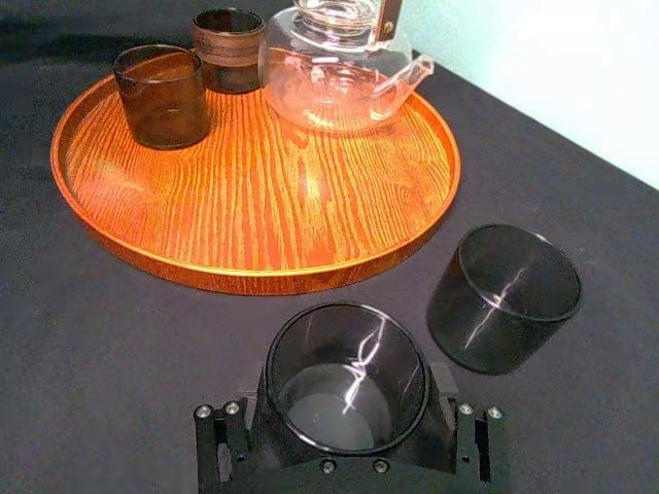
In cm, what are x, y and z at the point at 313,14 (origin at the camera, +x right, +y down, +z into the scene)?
(-1.5, -19.2, 32.4)

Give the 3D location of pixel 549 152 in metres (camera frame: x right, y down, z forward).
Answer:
(0.214, -0.099, 0.396)

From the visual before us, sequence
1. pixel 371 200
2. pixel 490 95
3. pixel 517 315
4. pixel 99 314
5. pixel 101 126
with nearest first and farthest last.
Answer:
1. pixel 517 315
2. pixel 99 314
3. pixel 371 200
4. pixel 101 126
5. pixel 490 95

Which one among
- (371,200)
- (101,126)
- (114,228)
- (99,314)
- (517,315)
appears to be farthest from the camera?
(101,126)

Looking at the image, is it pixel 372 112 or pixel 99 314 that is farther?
pixel 372 112

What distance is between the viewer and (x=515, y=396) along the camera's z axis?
0.724ft

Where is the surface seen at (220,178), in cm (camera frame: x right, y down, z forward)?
(-8.6, -5.8, 31.4)

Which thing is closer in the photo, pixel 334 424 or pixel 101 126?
pixel 334 424

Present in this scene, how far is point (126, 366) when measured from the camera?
0.210m

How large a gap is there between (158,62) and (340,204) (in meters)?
0.196

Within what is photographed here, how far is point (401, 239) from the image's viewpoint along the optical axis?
287 millimetres

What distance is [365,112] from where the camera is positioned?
34.6cm

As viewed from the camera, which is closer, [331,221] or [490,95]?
[331,221]

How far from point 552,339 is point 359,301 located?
0.121 metres

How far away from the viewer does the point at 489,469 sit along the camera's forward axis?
138 mm

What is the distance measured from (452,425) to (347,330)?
61 millimetres

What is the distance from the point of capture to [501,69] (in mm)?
461

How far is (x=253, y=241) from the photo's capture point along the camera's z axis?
0.894ft

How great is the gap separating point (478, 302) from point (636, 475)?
4.63 inches

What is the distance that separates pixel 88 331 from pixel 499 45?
48.4 centimetres

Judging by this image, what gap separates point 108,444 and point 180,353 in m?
0.052

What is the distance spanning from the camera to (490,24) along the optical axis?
1.483 ft

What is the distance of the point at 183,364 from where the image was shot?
0.701 ft
